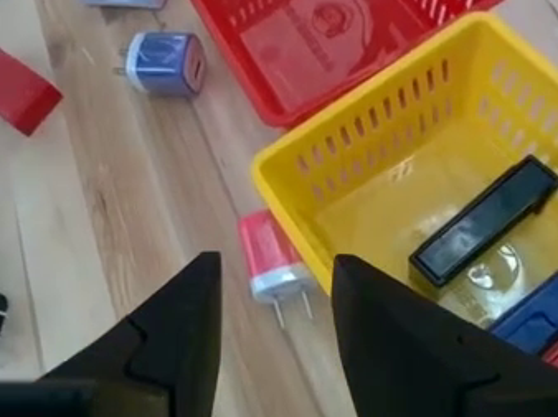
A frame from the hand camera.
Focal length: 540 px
(1) You're trying to reach the red block. Move left or right? Format: JSON
Solution: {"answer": "left"}
(2) Forward gap along the approach axis between gripper tips and the pink plug in cm? Format: JSON
Solution: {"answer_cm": 10.5}
(3) Along the approach direction, how far must the gripper still advance to reach the red block in cm? Format: JSON
Solution: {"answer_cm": 23.6}
(4) How far to go forward till I'm level with the yellow basket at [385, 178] in cm? Format: JSON
Solution: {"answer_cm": 14.3}
